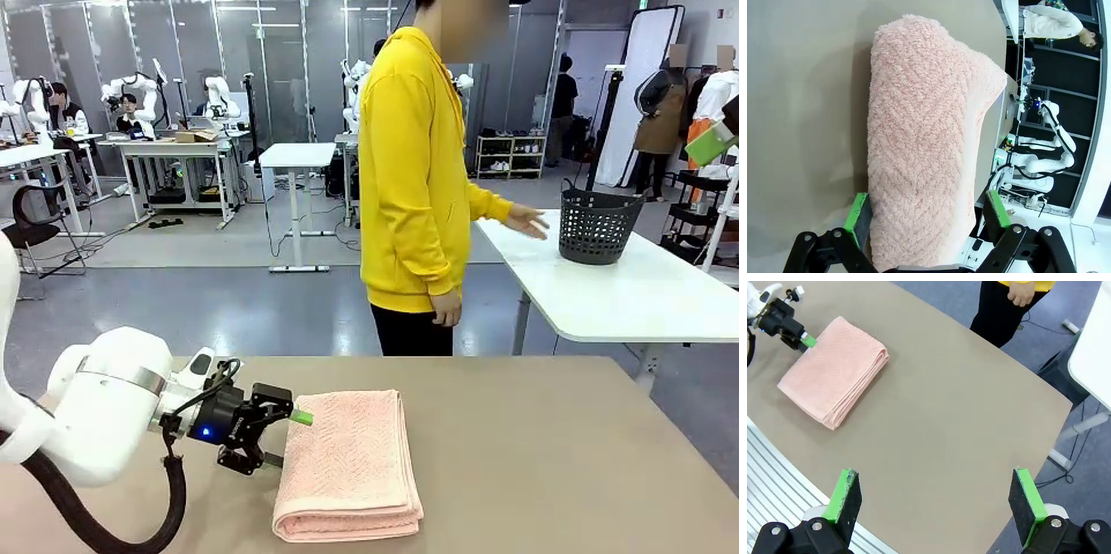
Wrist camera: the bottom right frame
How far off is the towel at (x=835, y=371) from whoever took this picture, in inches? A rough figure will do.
25 inches

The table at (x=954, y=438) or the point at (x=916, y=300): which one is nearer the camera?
the table at (x=954, y=438)

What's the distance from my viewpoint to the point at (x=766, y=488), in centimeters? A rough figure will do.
73 centimeters

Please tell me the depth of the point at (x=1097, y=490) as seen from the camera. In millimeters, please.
1537 millimeters

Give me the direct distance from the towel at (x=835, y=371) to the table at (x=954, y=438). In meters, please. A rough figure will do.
0.34 meters

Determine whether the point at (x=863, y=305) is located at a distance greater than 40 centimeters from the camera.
yes

